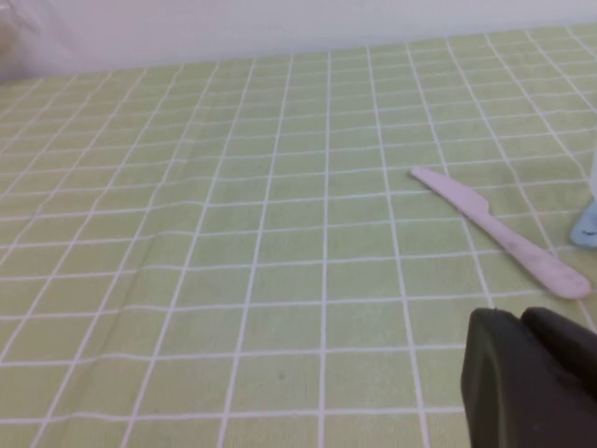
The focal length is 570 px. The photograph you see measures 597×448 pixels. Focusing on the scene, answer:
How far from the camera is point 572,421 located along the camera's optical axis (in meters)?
0.070

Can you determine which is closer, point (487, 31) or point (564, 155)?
point (564, 155)

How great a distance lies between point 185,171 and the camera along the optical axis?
0.530 m

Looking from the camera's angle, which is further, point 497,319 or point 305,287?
point 305,287

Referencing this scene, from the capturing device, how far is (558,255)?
0.363 m

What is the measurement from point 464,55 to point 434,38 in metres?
0.084

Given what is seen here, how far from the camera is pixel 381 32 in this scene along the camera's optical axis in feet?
2.515

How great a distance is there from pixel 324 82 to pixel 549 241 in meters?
0.381

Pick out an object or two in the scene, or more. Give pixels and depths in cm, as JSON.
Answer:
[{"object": "knife", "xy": [499, 229], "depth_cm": 38.9}]

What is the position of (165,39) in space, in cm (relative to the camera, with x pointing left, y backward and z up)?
(18.8, -79.7, 26.5)

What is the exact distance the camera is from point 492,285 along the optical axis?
349 mm

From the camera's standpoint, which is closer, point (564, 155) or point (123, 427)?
point (123, 427)

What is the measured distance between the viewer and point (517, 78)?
24.01 inches

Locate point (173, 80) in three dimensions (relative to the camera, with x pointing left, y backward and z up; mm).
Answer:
(170, -761, 199)

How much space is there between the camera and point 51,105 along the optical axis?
2.422 feet

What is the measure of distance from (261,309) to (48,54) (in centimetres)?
65.1

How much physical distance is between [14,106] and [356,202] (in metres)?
0.540

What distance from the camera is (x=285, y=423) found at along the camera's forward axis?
28.5 cm
